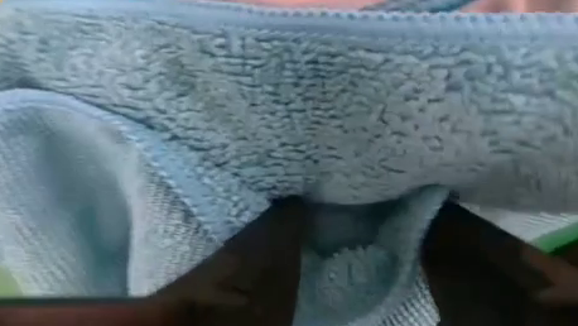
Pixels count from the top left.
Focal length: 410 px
Question: Work out how far the spot at pixel (x=138, y=196) is from the camera's viewpoint.
Answer: 10.6 cm

Question: How far is it from the spot at pixel (x=412, y=39) over to the spot at pixel (x=496, y=301)?
Answer: 5.1 cm

Question: If I drew a straight line from the spot at pixel (x=117, y=6) to the spot at pixel (x=106, y=41), how long would it be?
Answer: 0.9 cm

Question: Guess how far the spot at pixel (x=439, y=254) is from the lens.
Answer: 8.9 cm

Question: What's the depth of the spot at pixel (x=496, y=301) in this frame?
Answer: 6.6 cm

